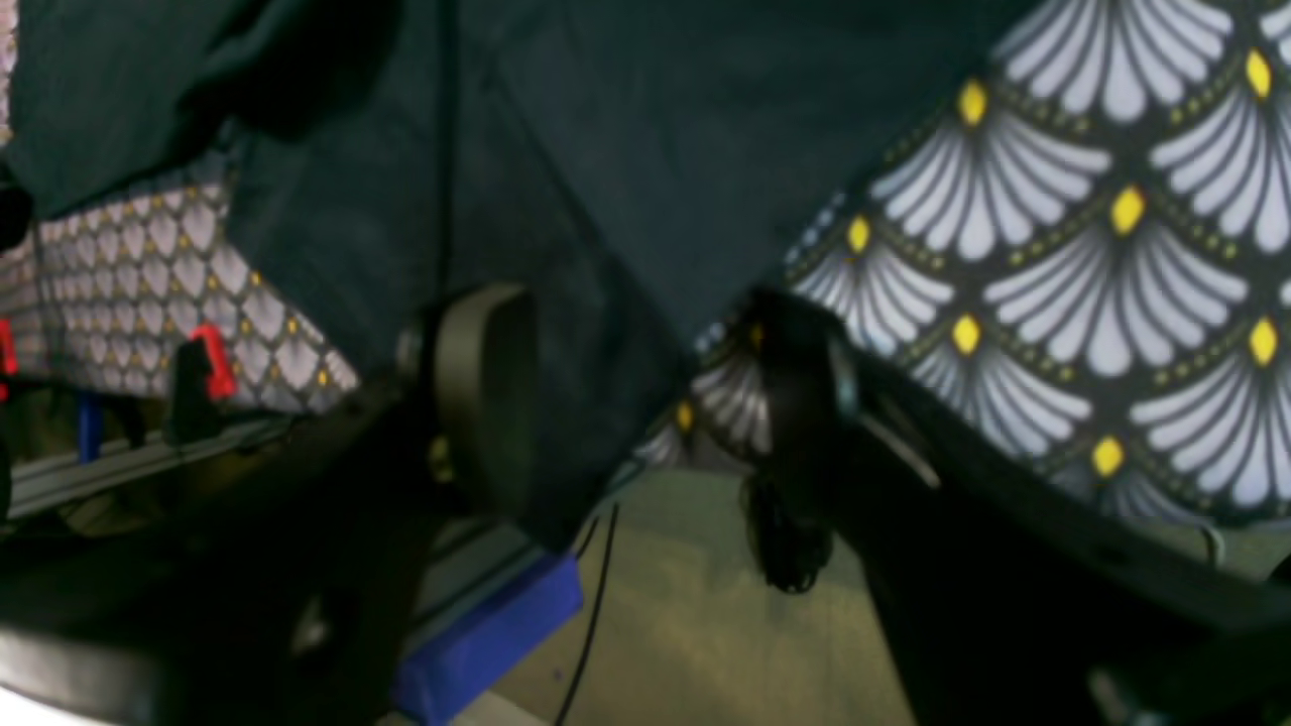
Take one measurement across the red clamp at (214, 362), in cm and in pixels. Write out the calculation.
Physical span ≈ 3.5 cm
Opposite edges: (203, 325), (225, 398)
Apparent span = √((225 - 203)² + (398 - 325)²) = 76 px
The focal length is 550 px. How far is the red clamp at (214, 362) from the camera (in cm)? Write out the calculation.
Depth = focal length × physical span / apparent span = 550 × 3.5 / 76 = 25.3 cm
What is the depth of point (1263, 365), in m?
0.082
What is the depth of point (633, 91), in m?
0.119
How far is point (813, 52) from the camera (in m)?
0.101
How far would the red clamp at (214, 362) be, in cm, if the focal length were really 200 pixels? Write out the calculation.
Depth = focal length × physical span / apparent span = 200 × 3.5 / 76 = 9.2 cm
